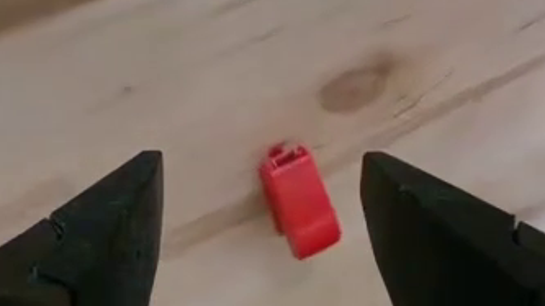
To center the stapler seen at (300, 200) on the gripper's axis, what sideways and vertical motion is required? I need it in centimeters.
right 2.0 and down 4.4
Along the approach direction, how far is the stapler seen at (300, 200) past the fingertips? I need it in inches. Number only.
2.5
